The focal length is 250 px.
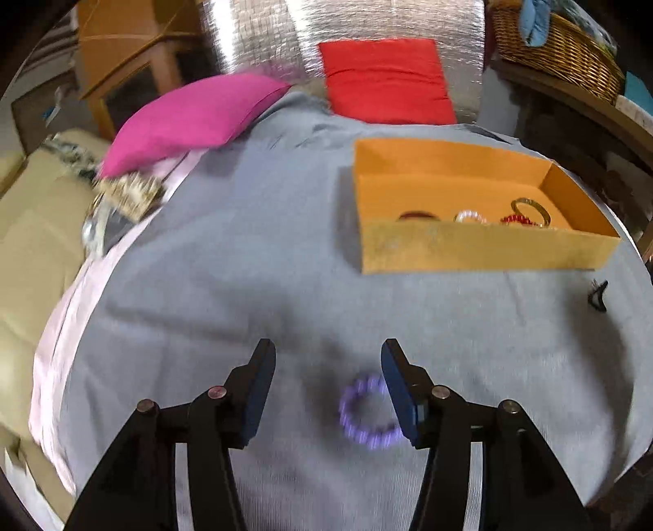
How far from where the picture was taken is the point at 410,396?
76mm

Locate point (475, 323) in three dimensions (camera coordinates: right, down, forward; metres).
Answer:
(0.130, 0.038, 0.188)

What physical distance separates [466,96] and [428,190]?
783mm

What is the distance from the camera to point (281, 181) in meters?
0.38

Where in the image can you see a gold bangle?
[530, 206]

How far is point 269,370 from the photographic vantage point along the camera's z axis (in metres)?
0.10

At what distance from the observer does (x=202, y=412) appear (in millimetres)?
64

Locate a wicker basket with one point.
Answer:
(559, 44)

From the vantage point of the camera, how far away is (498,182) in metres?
0.32

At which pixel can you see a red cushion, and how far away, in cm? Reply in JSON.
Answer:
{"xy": [388, 82], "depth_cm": 56.7}

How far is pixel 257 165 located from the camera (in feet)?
1.38

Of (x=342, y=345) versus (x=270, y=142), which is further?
(x=270, y=142)

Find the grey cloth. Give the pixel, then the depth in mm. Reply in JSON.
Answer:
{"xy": [244, 286], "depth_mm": 249}

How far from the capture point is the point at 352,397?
168 millimetres

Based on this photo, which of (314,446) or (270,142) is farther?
(270,142)

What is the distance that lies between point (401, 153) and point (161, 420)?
383 mm

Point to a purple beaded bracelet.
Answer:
[367,414]

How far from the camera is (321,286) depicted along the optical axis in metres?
0.24

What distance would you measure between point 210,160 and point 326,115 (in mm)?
300

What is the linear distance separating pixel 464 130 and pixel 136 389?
823 mm

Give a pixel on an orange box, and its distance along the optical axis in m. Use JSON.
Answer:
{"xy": [482, 249], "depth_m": 0.195}

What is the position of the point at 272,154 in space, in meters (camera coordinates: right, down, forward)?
(-0.104, -0.243, 0.433)

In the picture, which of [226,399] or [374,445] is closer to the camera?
[226,399]
